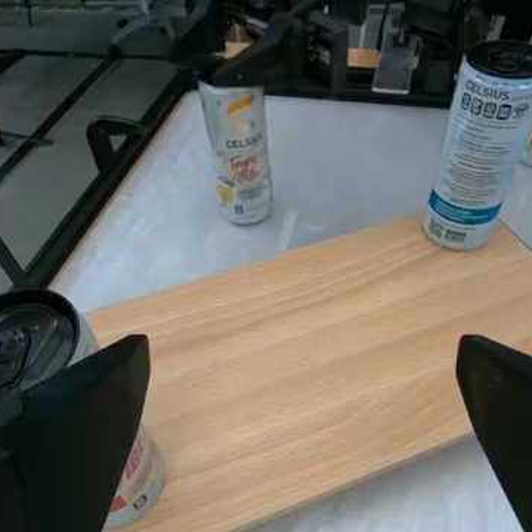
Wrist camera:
<question>Relative to my fingertips, how far to the side is the board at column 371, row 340?
A: left by 7.6 centimeters
B: right by 7.6 centimeters</question>
<answer>B</answer>
